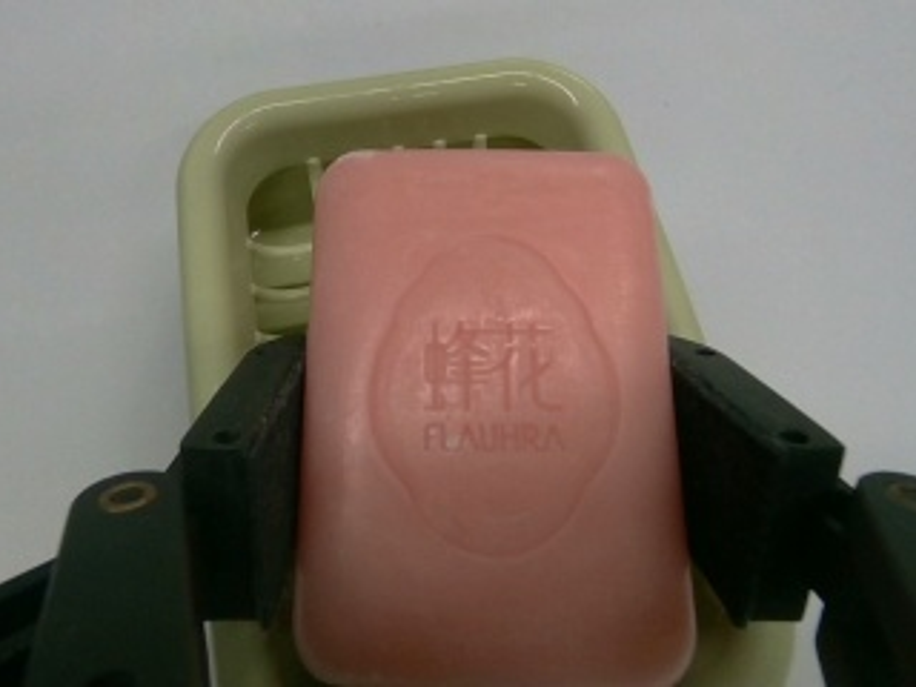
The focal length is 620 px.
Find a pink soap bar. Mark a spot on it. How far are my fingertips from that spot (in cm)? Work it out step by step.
Where the fingertips would meet: at (468, 379), depth ≈ 11.2 cm
Pink soap bar: at (493, 573), depth ≈ 7.4 cm
Forward = object depth - fingertip depth = 7.4 - 11.2 = -3.8 cm
Right of the fingertips ≈ -0.1 cm
Down from the fingertips ≈ 2.1 cm
Straight-line distance = √(forward² + right² + down²) = √((-3.8)² + (-0.1)² + 2.1²) = 4.3 cm
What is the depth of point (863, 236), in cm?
14.7
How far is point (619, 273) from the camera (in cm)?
8.3
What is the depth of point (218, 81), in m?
0.157
